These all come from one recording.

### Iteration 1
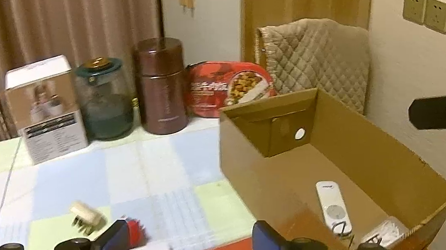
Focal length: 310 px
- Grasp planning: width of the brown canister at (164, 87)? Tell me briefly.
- The brown canister at (164, 87) has a width of 10.6 centimeters.

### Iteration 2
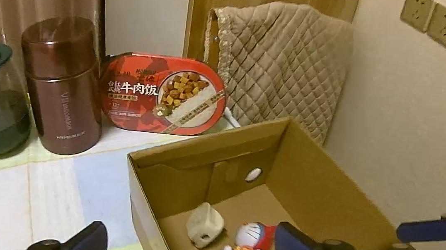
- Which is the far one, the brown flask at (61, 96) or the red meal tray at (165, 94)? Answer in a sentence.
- Of the pair the brown flask at (61, 96) and the red meal tray at (165, 94), the one farther out is the red meal tray.
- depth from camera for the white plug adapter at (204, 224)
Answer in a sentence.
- The distance from the camera to the white plug adapter at (204, 224) is 34.9 centimeters.
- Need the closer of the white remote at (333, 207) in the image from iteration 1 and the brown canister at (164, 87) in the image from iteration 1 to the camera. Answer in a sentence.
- Of the white remote at (333, 207) in the image from iteration 1 and the brown canister at (164, 87) in the image from iteration 1, the lower depth value goes to the white remote.
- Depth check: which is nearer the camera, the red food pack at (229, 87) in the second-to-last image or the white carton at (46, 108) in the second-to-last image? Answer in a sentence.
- Checking the red food pack at (229, 87) in the second-to-last image against the white carton at (46, 108) in the second-to-last image, the one with less depth is the white carton.
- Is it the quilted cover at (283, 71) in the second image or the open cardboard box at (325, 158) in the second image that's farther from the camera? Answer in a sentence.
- Checking the quilted cover at (283, 71) in the second image against the open cardboard box at (325, 158) in the second image, the farther from the camera turns out to be the quilted cover.
